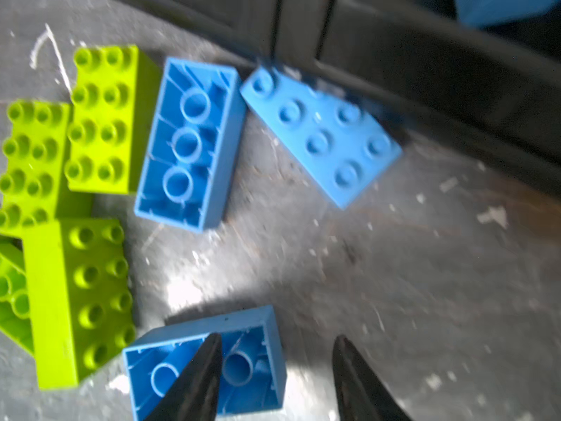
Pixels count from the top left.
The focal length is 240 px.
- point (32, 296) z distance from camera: 9.7 cm
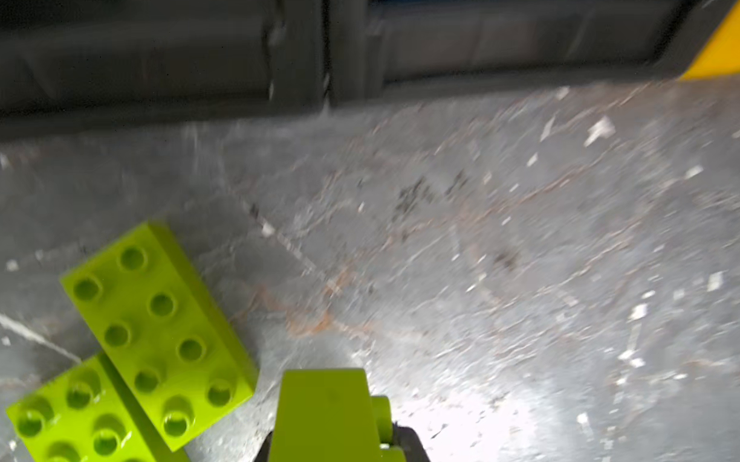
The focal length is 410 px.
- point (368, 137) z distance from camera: 15.6 cm
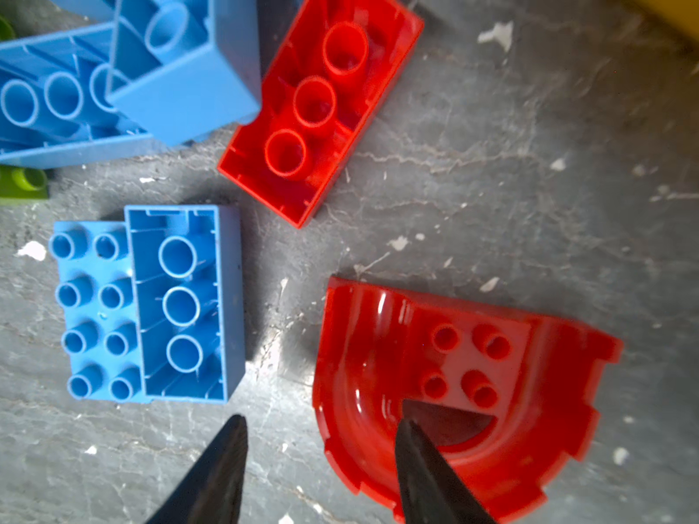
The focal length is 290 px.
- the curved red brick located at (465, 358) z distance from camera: 9.9 cm
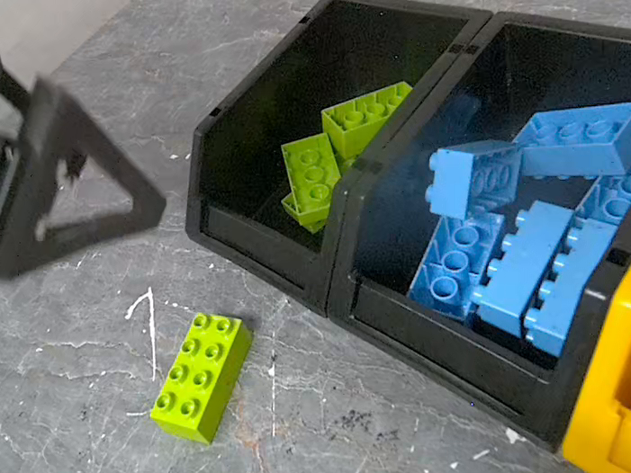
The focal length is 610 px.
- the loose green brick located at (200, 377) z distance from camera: 32.8 cm
